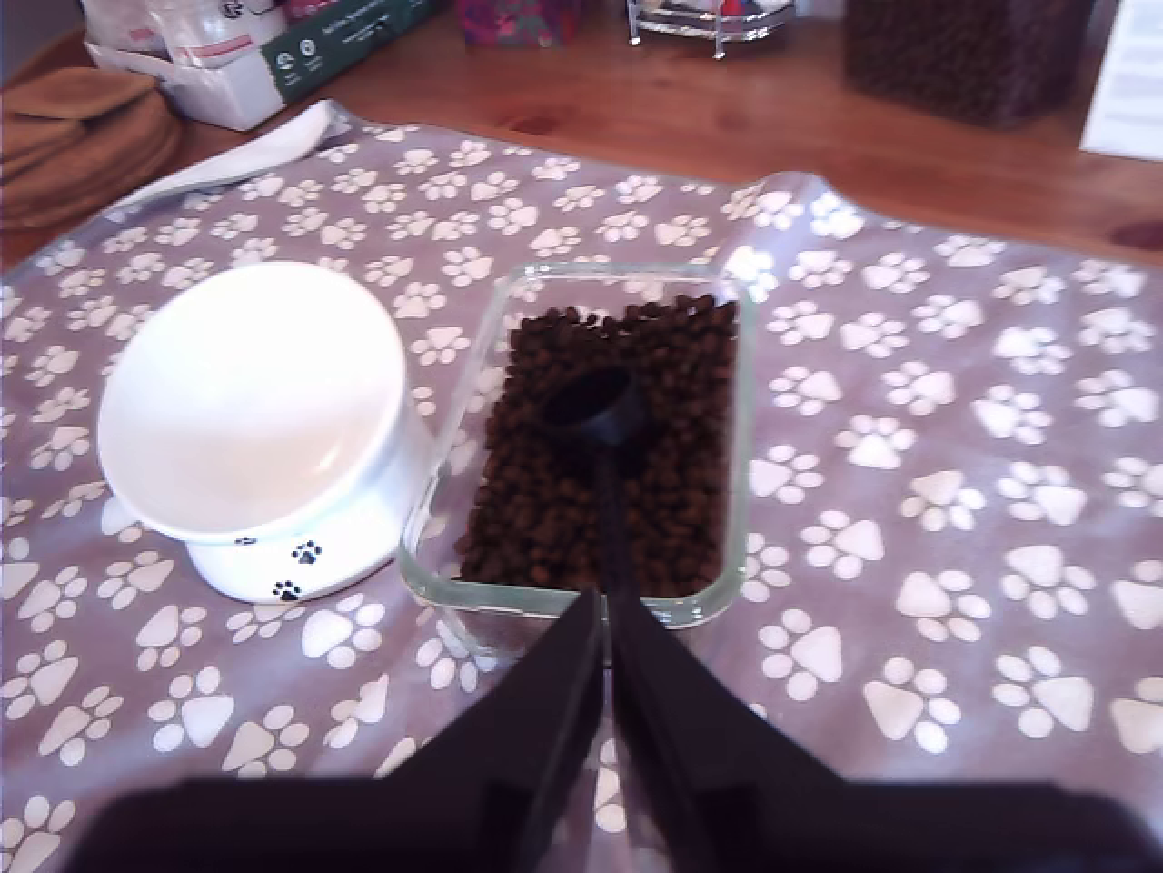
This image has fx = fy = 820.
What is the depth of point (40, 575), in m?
0.39
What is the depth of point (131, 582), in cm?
37.7
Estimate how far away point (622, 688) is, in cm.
11.0
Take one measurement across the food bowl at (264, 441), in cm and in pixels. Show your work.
True span ~ 12.2 cm
Opposite edges: (178, 539), (383, 311)
Span in the image = sqrt((383 - 178)**2 + (539 - 311)**2) = 307 px
